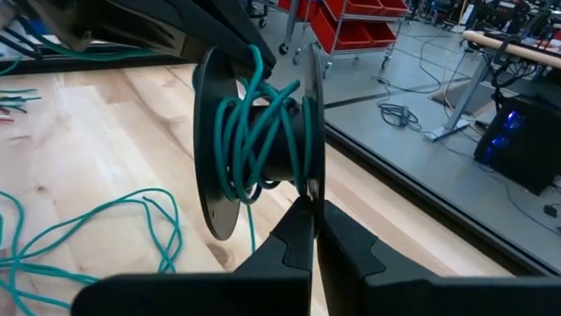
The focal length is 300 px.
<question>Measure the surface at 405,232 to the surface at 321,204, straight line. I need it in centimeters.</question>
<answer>That's roughly 25.6 centimeters.</answer>
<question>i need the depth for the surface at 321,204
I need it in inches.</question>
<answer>Around 3.5 inches.</answer>
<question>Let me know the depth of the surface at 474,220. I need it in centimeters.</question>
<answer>Around 31.3 centimeters.</answer>
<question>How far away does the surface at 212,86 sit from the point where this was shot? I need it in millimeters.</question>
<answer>103 millimeters from the camera.</answer>
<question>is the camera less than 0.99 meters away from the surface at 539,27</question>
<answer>No</answer>
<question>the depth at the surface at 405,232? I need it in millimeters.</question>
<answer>Estimated at 308 millimeters.</answer>
